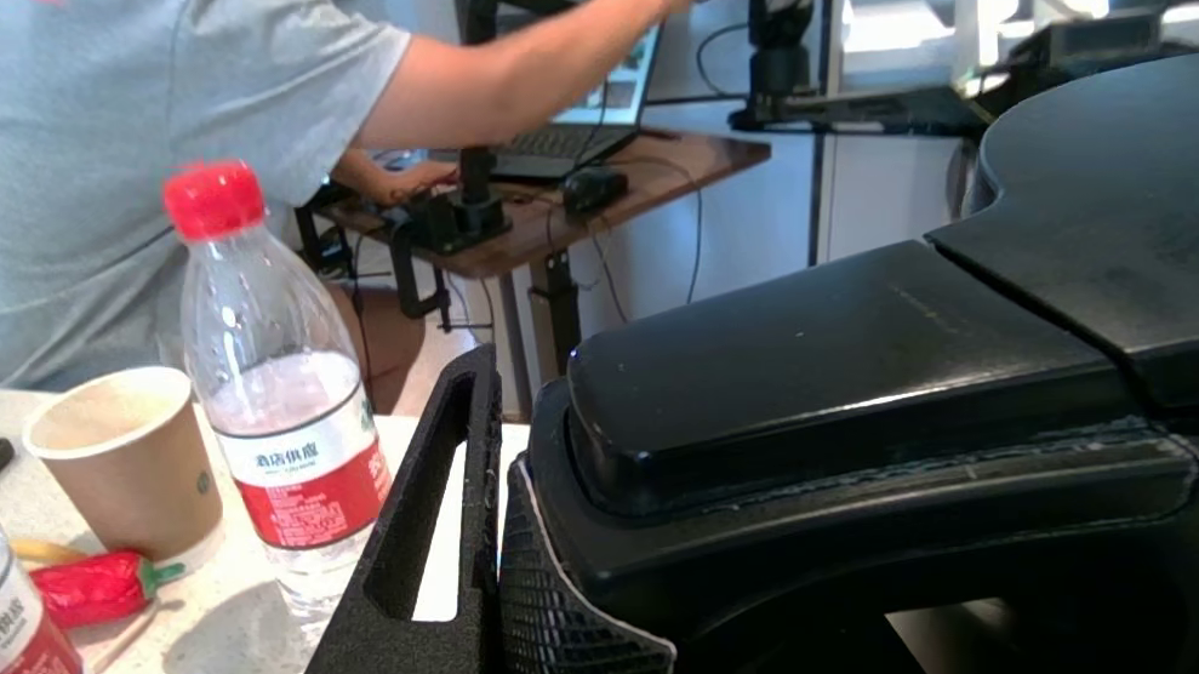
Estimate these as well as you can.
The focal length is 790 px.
What length does the tan paper cup at column 126, row 458 have? 100 millimetres.
